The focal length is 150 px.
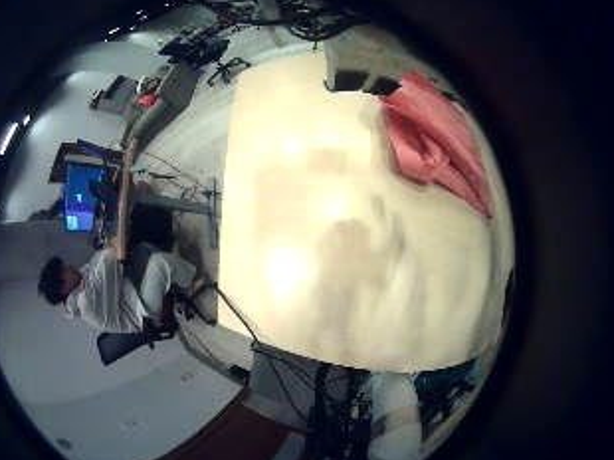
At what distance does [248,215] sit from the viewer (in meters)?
0.274

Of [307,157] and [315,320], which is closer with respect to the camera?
[315,320]

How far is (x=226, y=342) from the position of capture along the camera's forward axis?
1013mm

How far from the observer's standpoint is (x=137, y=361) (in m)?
0.400

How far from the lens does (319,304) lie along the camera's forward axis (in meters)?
0.234

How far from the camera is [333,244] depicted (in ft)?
0.793

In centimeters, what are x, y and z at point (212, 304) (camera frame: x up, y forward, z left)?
(-68.5, 105.4, 83.0)

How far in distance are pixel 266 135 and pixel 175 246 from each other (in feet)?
5.860

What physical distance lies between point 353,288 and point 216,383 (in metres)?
1.653

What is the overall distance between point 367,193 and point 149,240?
1877 millimetres

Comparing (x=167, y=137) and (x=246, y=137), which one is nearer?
(x=246, y=137)

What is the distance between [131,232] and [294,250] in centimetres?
179.6

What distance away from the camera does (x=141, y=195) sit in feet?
1.715

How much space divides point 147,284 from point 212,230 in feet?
2.455

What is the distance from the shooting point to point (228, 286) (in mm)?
267

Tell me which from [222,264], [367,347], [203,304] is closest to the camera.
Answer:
[367,347]

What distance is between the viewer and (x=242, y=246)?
0.885ft

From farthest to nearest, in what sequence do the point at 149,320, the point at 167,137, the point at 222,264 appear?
1. the point at 167,137
2. the point at 149,320
3. the point at 222,264

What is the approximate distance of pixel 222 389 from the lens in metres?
0.700

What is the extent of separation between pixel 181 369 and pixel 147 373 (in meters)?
0.378

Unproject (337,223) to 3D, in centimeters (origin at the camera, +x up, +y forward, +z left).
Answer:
(1.1, 24.4, -4.8)

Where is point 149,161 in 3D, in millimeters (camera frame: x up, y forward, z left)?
(1619, 1742, 2867)

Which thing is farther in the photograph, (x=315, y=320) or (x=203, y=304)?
(x=203, y=304)
